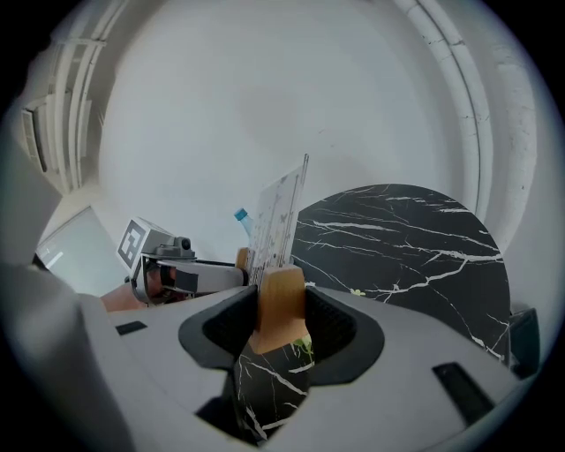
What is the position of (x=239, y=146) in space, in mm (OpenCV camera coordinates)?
(-204, -365, 568)

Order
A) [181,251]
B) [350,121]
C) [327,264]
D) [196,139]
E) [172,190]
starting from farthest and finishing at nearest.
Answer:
[172,190] > [196,139] > [350,121] > [327,264] > [181,251]

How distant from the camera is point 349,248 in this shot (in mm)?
322

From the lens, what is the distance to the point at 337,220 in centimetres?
44.5

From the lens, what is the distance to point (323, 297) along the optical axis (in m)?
0.075

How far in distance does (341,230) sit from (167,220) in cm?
132.4

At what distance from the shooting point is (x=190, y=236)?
996 mm

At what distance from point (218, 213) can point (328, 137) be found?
0.739 meters

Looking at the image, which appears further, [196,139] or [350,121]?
[196,139]

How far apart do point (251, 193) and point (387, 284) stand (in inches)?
26.24

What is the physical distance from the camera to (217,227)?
867 millimetres

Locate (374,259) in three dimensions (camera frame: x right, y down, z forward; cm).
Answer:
(20.2, 7.8, 25.3)

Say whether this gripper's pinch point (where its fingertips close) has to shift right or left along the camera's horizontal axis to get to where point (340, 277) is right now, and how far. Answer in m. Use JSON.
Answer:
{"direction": "right", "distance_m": 0.137}

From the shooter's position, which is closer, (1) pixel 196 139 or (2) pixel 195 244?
(1) pixel 196 139

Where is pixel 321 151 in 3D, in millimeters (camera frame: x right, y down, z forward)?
(170, -312, 523)

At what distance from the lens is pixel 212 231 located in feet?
2.954

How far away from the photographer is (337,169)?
1.806ft

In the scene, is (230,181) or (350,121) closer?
(350,121)

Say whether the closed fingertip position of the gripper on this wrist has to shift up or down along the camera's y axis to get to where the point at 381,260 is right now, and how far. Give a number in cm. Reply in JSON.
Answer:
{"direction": "down", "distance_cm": 2.6}

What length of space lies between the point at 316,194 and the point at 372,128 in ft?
1.283

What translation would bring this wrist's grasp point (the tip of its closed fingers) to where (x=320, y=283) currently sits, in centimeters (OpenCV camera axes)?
(9.5, 8.9, 18.5)

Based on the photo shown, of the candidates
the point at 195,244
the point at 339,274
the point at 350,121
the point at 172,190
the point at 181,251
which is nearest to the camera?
the point at 181,251

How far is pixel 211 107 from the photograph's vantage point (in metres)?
0.471

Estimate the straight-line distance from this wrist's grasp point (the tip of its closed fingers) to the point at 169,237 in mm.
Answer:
175

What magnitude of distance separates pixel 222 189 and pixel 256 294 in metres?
0.733

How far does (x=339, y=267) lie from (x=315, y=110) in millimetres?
578

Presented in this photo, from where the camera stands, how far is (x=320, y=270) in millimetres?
325
